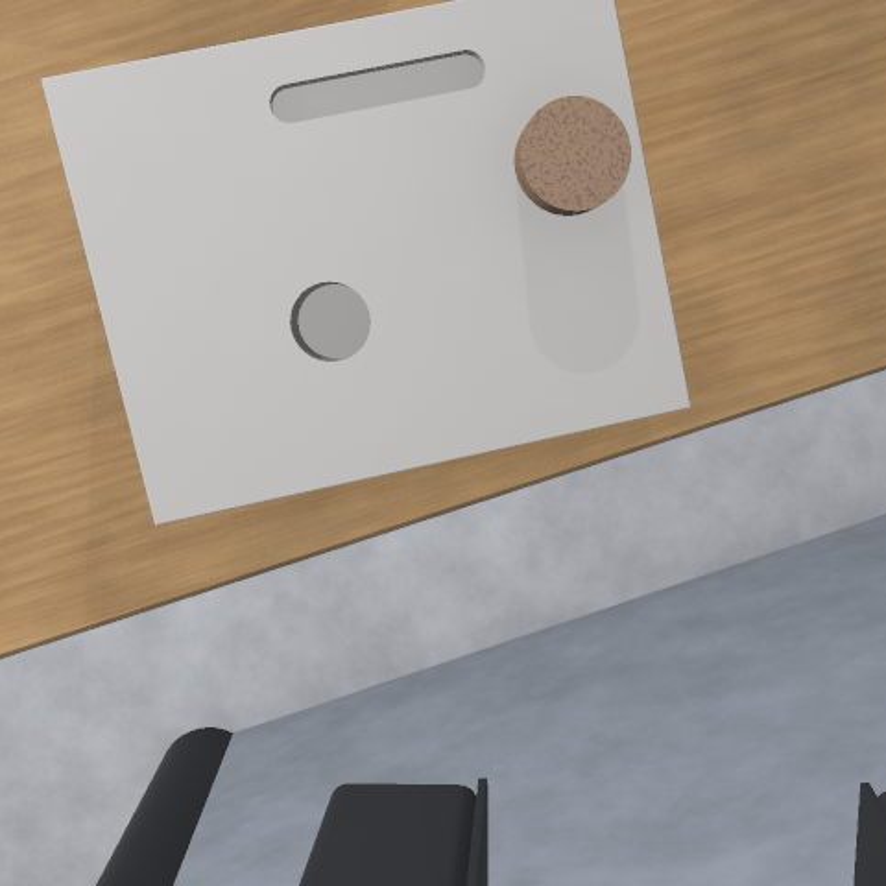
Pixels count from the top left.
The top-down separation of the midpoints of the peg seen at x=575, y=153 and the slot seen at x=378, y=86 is 5.5 centimeters.
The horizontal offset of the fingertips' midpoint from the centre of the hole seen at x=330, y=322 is 6.3 centimeters.
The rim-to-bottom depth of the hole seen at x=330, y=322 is 2.5 centimeters.
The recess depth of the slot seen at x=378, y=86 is 0.5 centimeters.
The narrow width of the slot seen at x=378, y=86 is 1.0 centimeters.
